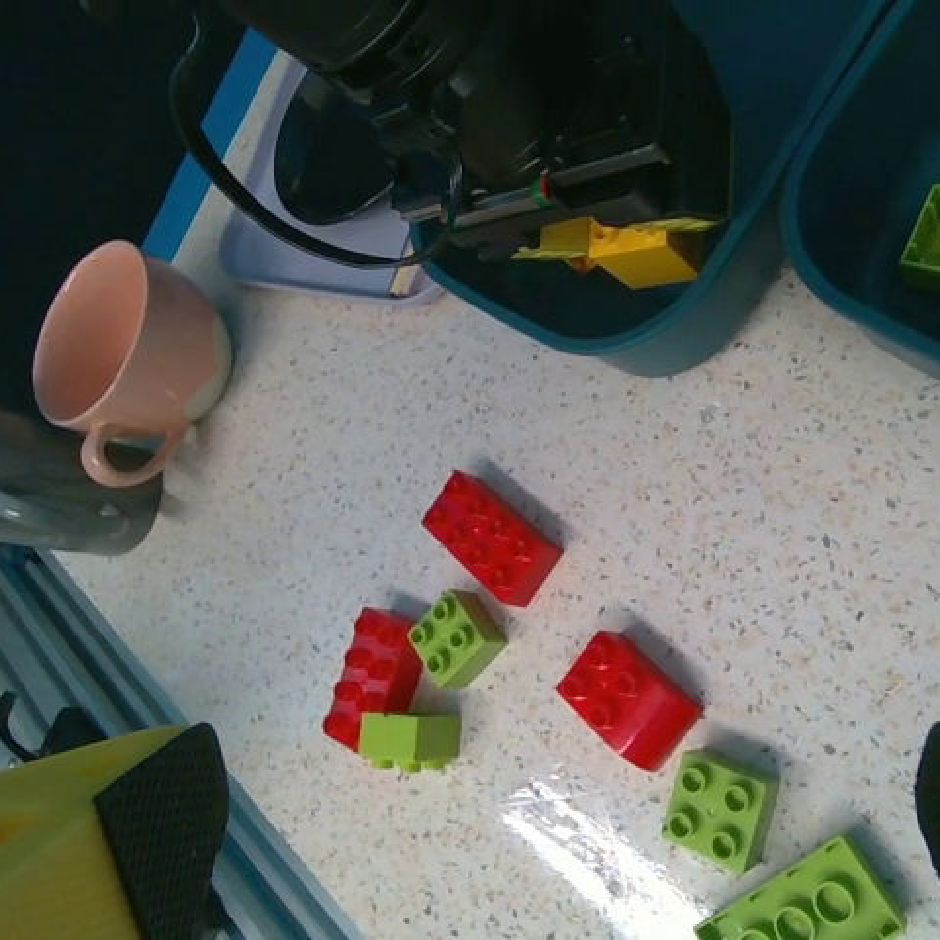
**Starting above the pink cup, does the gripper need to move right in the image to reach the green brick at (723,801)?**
Yes.

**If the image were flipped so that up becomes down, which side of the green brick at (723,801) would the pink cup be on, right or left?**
Left.

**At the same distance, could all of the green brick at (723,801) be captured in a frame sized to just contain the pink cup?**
Yes.

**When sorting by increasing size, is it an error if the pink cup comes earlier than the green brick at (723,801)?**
Yes.

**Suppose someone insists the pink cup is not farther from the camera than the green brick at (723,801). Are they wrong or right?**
Wrong.

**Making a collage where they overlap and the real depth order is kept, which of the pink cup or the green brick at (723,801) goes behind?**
The pink cup.

